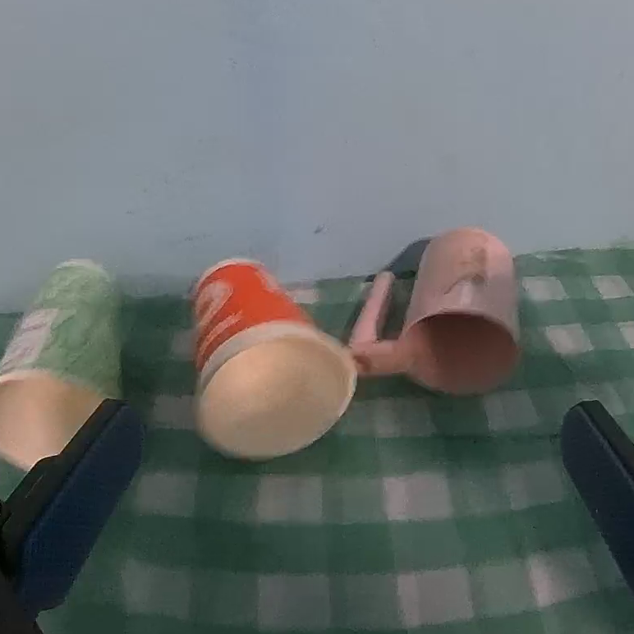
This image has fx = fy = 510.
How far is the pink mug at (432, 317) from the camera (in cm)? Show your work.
Physical size ≈ 10.2 cm
Endpoints: (429, 241), (436, 390)
Size in pixels = √((436 - 429)² + (390 - 241)²) = 149 px
Distance = focal length × physical size / size in pixels = 510 × 10.2 / 149 = 34.9 cm
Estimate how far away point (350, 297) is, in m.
0.387
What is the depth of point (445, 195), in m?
0.376
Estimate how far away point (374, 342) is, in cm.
31.8
